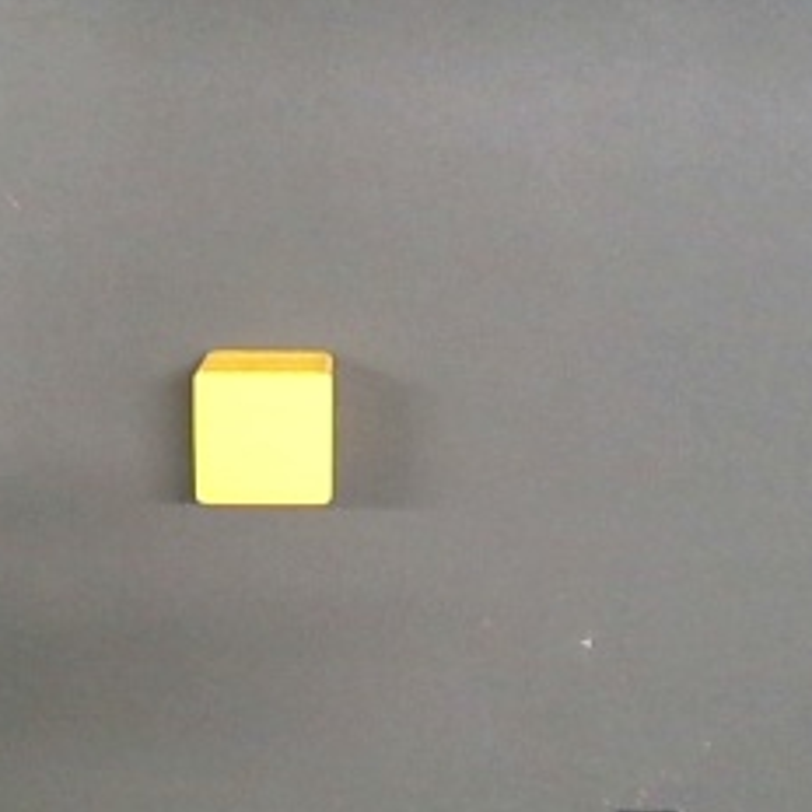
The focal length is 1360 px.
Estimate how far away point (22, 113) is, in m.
0.532
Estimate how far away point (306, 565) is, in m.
0.559
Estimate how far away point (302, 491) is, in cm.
49.6
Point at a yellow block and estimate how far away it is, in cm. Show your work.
Pixel: (257, 397)
Opposite edges: (194, 428), (330, 428)
Size in the image = 330 - 194 = 136 px
Physical size ≈ 4.9 cm
Depth = focal length × physical size / size in the image = 1360 × 4.9 / 136 = 49.0 cm
